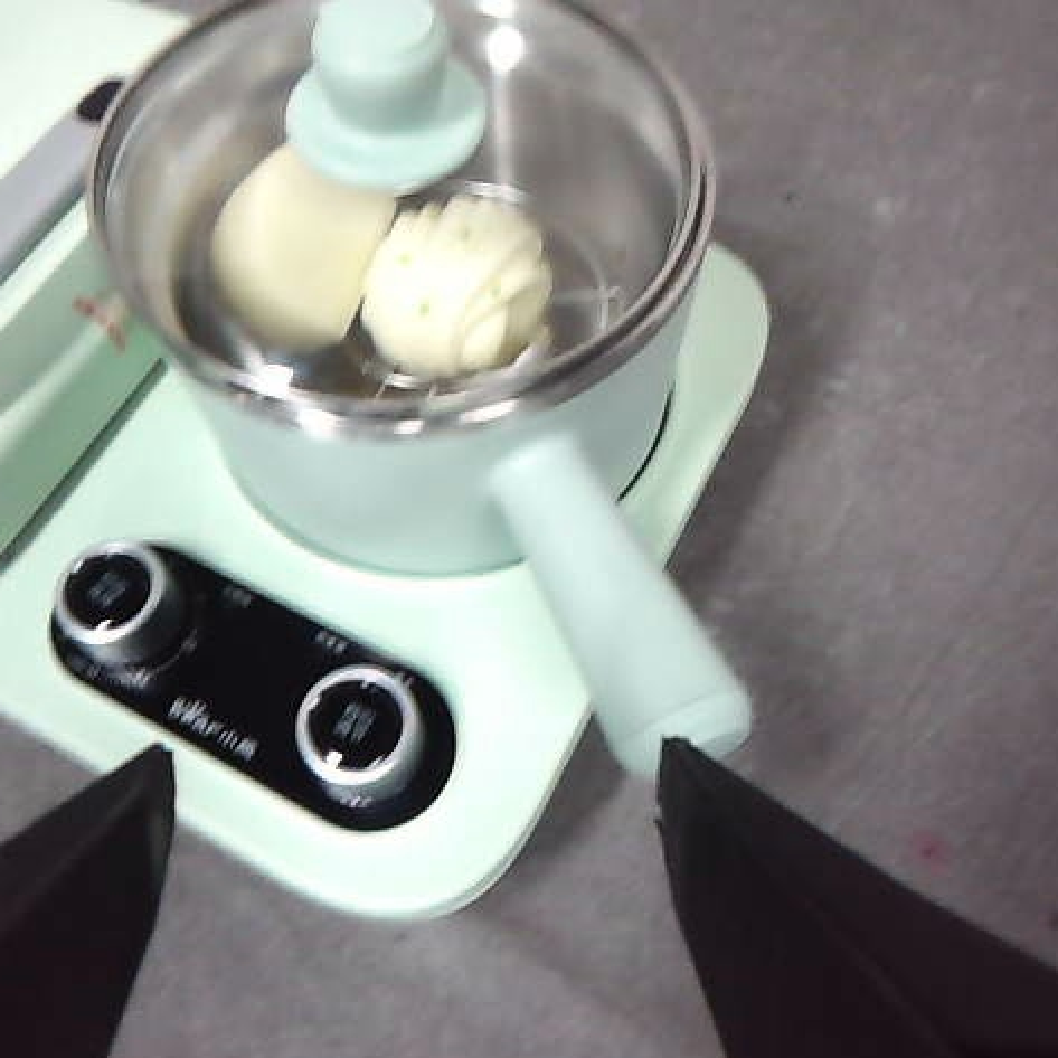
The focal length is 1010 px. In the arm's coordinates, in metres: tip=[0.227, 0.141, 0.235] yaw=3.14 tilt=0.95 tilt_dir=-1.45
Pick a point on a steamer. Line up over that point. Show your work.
Steamer: pixel (417, 479)
Where the gripper would land: (526, 1012)
Offset right in the image: about -0.014 m
Offset up in the image: about 0.106 m
Image right, in the arm's axes = (cos(yaw), sin(yaw)) = (cos(3.14), sin(3.14)) = (-1.000, 0.002)
Image up, in the arm's axes = (-sin(yaw), cos(yaw)) = (-0.002, -1.000)
Move = offset right * image right + offset up * image up = -0.014 * (-1.000, 0.002) + 0.106 * (-0.002, -1.000) = (0.014, -0.106) m
Goal = tip + move = (0.227, 0.141) + (0.014, -0.106) = (0.241, 0.035) m
Length of the move = sqrt(0.014^2 + (-0.106)^2) = 0.107 m
Lined up before the move (within 0.02 m)? 0.107 >= 0.02, so no
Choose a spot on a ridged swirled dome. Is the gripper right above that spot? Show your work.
Ridged swirled dome: pixel (455, 285)
Where the gripper would land: (526, 1012)
Offset right in the image: about -0.003 m
Offset up in the image: about 0.168 m
Image right, in the arm's axes = (cos(yaw), sin(yaw)) = (cos(3.14), sin(3.14)) = (-1.000, 0.002)
Image up, in the arm's axes = (-sin(yaw), cos(yaw)) = (-0.002, -1.000)
Move = offset right * image right + offset up * image up = -0.003 * (-1.000, 0.002) + 0.168 * (-0.002, -1.000) = (0.003, -0.168) m
Goal = tip + move = (0.227, 0.141) + (0.003, -0.168) = (0.230, -0.027) m
Length of the move = sqrt(0.003^2 + (-0.168)^2) = 0.168 m
Lined up (within 0.02 m)? 0.168 >= 0.02, so no
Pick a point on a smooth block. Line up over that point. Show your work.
Smooth block: pixel (294, 242)
Where the gripper would land: (526, 1012)
Offset right in the image: about -0.048 m
Offset up in the image: about 0.183 m
Image right, in the arm's axes = (cos(yaw), sin(yaw)) = (cos(3.14), sin(3.14)) = (-1.000, 0.002)
Image up, in the arm's axes = (-sin(yaw), cos(yaw)) = (-0.002, -1.000)
Move = offset right * image right + offset up * image up = -0.048 * (-1.000, 0.002) + 0.183 * (-0.002, -1.000) = (0.048, -0.183) m
Goal = tip + move = (0.227, 0.141) + (0.048, -0.183) = (0.275, -0.042) m
Length of the move = sqrt(0.048^2 + (-0.183)^2) = 0.189 m
Lined up before the move (within 0.02 m)? 0.189 >= 0.02, so no
